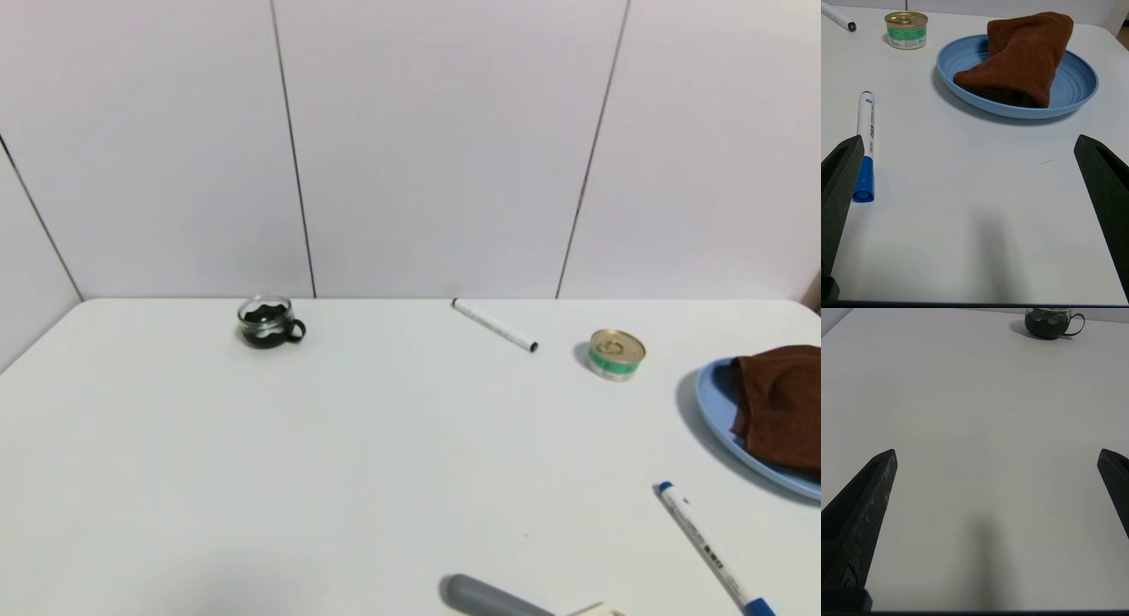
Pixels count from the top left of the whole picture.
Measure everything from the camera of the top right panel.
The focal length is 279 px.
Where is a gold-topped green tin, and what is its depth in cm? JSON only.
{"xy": [905, 29], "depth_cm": 40.9}
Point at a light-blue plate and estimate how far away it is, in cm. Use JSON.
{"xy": [1078, 81], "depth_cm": 36.3}
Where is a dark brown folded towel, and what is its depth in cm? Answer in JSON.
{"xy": [1019, 58], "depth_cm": 32.0}
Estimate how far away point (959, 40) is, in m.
0.392
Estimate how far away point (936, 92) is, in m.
0.348
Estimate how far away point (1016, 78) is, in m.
0.300
